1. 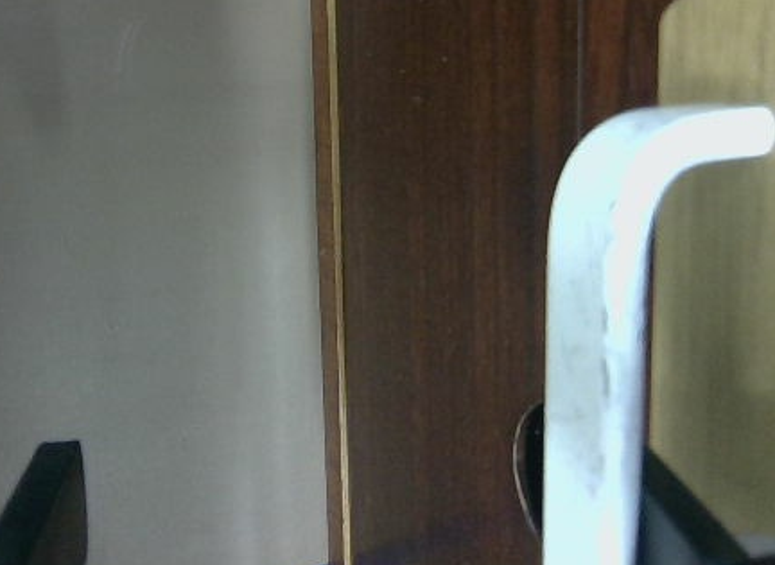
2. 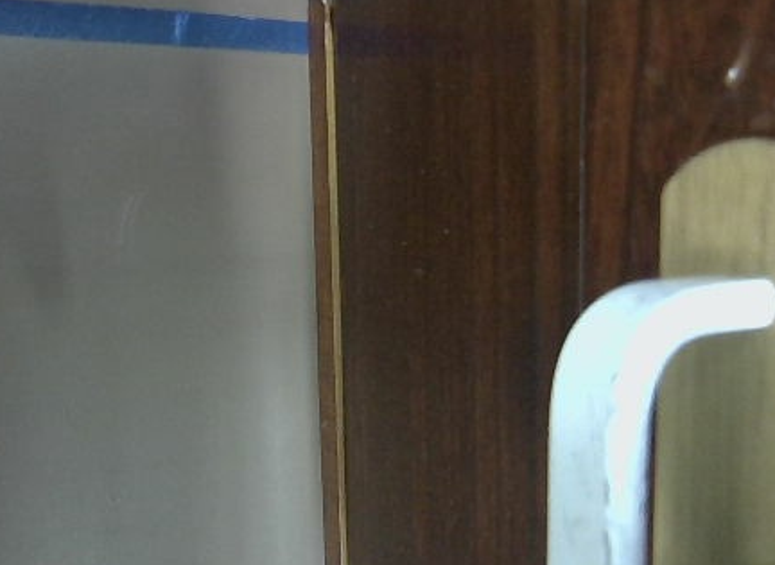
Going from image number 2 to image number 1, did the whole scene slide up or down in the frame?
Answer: Up.
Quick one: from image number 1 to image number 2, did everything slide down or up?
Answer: Down.
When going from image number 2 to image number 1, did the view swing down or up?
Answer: Down.
